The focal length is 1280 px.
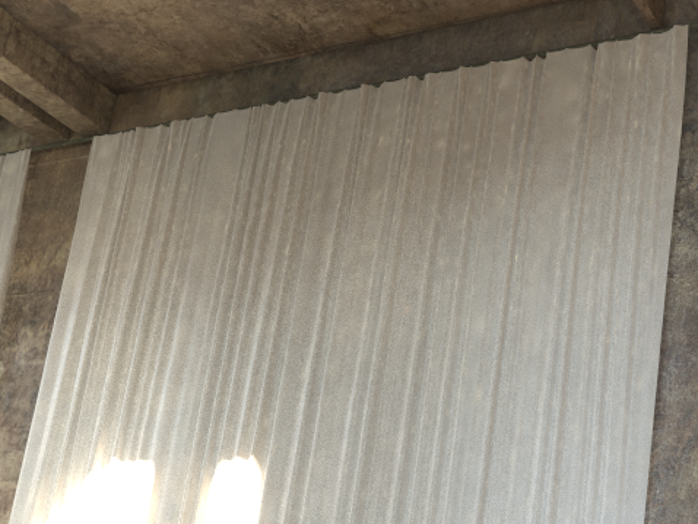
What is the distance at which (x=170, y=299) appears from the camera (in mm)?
14856

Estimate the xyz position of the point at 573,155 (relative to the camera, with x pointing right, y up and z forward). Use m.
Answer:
(2.18, 1.02, 12.70)

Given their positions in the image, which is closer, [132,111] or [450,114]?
[450,114]

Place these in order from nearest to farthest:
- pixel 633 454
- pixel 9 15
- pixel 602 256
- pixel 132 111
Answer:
pixel 633 454 < pixel 602 256 < pixel 9 15 < pixel 132 111

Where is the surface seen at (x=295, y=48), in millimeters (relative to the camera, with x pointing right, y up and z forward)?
(-594, 2397, 15429)

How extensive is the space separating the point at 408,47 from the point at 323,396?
4.13 m

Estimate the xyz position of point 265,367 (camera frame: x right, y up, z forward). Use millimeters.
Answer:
(-893, -1118, 13731)

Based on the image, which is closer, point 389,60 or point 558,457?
point 558,457

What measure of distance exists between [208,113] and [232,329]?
3145 millimetres

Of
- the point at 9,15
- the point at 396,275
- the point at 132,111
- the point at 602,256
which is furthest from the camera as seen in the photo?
the point at 132,111

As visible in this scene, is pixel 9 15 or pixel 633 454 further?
pixel 9 15

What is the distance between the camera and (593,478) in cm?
1111

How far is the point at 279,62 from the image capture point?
51.6ft

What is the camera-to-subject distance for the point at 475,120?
44.4ft

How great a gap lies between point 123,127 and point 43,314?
8.40 ft

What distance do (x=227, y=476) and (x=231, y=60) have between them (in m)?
5.21

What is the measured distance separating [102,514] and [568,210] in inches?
237

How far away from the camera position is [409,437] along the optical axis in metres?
12.3

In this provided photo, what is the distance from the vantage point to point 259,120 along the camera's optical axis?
50.1 feet

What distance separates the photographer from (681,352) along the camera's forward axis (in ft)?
37.3

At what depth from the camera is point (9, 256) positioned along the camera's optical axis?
1676cm

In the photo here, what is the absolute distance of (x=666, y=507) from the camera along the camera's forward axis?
35.4ft

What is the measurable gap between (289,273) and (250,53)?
119 inches
